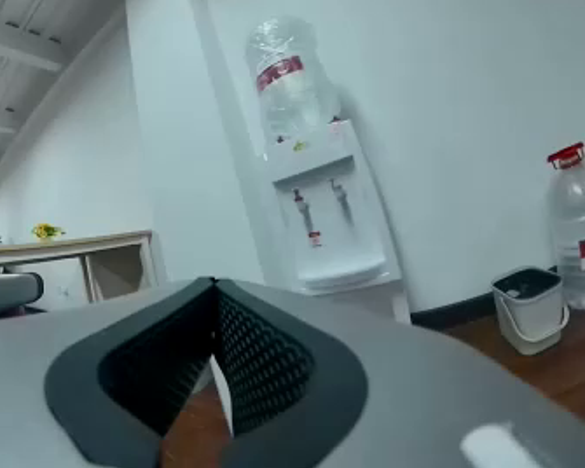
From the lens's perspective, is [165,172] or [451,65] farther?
[165,172]

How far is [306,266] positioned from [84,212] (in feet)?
6.971

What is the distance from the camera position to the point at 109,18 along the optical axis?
4.389ft

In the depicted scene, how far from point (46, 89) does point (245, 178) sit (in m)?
3.005

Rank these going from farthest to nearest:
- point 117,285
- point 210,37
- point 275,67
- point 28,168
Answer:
point 28,168 > point 117,285 > point 210,37 > point 275,67

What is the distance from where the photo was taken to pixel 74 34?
4.947 feet

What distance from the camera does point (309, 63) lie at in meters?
0.738

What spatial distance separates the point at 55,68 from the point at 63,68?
110 millimetres

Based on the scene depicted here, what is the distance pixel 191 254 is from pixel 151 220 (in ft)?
2.129

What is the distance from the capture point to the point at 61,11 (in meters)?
1.200

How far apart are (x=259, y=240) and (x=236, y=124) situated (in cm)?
54.1

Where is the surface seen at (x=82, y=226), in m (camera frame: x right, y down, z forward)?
(-1.837, 0.043, 1.905)

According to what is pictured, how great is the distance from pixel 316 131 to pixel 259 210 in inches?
20.49

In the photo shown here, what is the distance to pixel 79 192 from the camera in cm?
186.6

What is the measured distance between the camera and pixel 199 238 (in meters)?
1.139

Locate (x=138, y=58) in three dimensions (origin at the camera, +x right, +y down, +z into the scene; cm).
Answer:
(-87.4, -100.3, 111.1)

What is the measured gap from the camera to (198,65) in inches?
39.25

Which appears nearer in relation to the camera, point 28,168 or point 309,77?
point 309,77

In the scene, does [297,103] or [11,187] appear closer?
[297,103]

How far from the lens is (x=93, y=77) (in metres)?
1.601

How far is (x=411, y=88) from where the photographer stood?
0.973 metres

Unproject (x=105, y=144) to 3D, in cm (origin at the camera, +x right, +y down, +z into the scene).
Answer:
(-147.5, -65.2, 164.6)

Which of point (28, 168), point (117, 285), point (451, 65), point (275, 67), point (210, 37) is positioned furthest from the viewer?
point (28, 168)
